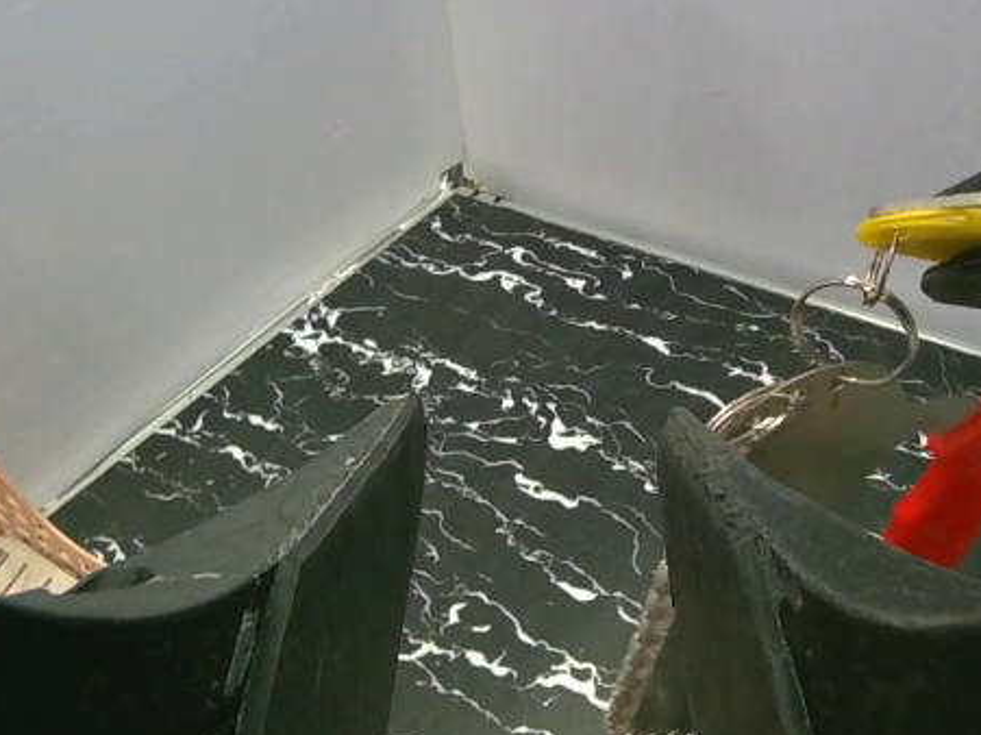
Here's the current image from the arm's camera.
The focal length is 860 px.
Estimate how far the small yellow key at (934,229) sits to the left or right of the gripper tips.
0.061 m to the right
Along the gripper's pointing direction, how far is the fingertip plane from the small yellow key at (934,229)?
0.013 m
